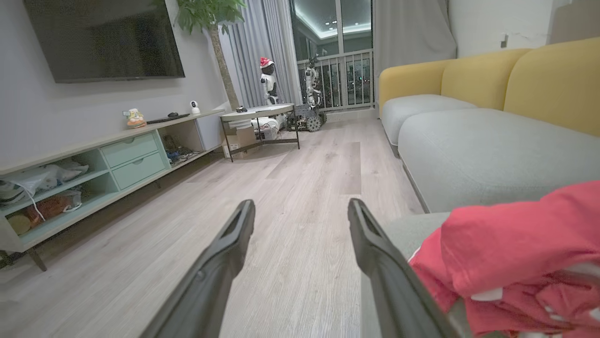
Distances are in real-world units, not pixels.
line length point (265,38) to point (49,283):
12 feet
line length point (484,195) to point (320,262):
2 feet
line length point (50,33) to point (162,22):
3 feet
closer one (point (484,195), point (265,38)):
point (484,195)
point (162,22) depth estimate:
7 feet
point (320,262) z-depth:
3 feet
